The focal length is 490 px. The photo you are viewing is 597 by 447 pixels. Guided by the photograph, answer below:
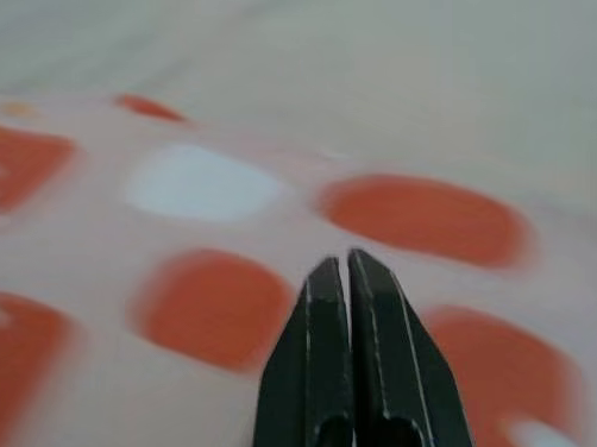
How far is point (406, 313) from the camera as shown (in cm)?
8.3

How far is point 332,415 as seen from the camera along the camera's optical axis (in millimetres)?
68

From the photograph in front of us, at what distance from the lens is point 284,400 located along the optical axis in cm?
7.0

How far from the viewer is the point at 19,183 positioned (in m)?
0.155

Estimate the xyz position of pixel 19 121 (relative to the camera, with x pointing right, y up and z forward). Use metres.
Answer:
(-0.104, 0.038, 0.176)

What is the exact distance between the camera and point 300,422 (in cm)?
6.8

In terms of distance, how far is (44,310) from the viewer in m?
0.125

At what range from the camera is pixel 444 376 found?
7.4 cm

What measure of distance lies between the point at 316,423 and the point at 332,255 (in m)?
0.067

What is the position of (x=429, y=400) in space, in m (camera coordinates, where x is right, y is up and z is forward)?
(0.019, -0.025, 0.071)

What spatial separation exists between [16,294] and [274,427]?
95 millimetres

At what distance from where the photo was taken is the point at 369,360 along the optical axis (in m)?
0.076

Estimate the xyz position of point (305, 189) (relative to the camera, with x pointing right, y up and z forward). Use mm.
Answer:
(2, 11, 153)

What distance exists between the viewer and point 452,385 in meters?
0.073
